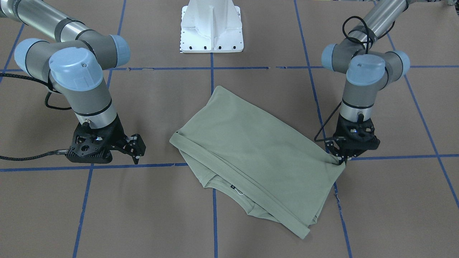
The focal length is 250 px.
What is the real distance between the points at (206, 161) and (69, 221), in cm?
44.3
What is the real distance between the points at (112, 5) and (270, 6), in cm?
72.0
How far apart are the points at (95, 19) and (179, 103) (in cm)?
57.6
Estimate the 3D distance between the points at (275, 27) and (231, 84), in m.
0.375
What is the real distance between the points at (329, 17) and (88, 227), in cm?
126.3
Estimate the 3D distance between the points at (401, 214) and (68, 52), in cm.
98.7
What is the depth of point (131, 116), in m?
0.892
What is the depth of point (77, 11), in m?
1.091
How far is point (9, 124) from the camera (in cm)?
85.6
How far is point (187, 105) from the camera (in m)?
0.922
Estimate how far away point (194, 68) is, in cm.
99.3
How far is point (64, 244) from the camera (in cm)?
71.3
